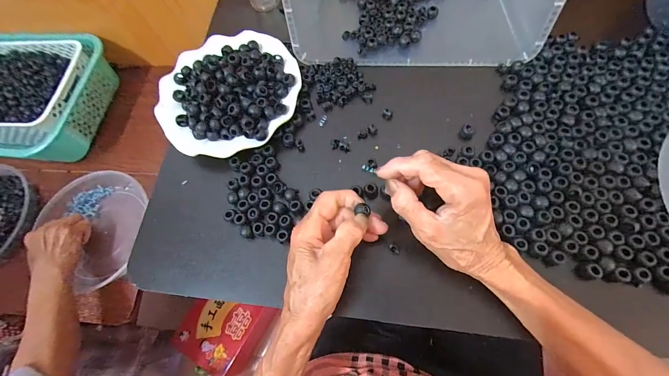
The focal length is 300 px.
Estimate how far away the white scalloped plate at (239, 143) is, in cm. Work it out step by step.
Opposite edges: (158, 86), (301, 86)
Real size: about 17.6 cm
Size in the image = 301 - 158 = 143 px
Distance = focal length * real size / size in the image = 300 * 17.6 / 143 = 36.9 cm
